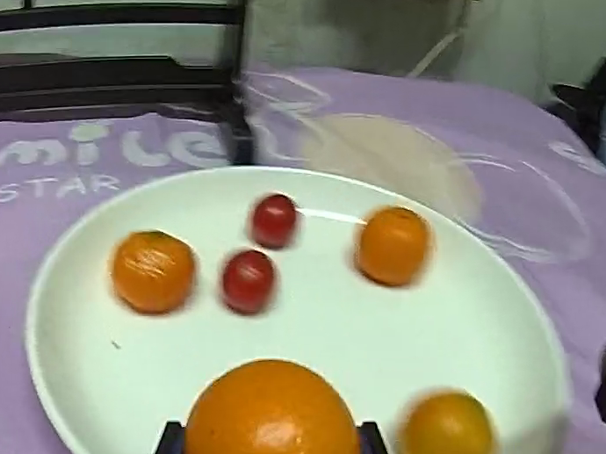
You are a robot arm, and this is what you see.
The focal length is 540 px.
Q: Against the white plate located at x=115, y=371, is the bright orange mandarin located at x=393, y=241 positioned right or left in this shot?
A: right
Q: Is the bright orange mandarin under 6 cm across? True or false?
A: true
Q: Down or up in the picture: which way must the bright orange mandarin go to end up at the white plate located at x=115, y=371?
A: down
